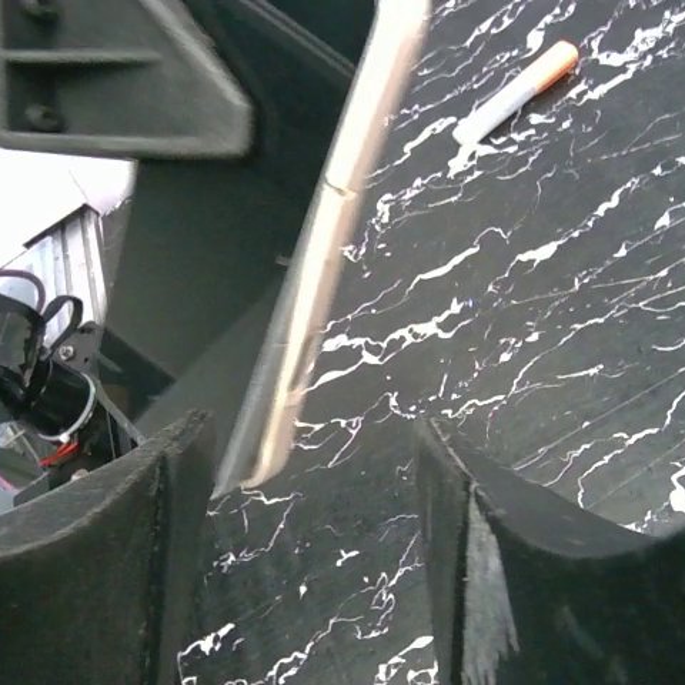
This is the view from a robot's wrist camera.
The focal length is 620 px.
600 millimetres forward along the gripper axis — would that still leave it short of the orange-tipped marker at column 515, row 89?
No.
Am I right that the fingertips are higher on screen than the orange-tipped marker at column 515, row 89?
No.
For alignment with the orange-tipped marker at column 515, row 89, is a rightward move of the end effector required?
Yes.
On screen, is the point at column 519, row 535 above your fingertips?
No.
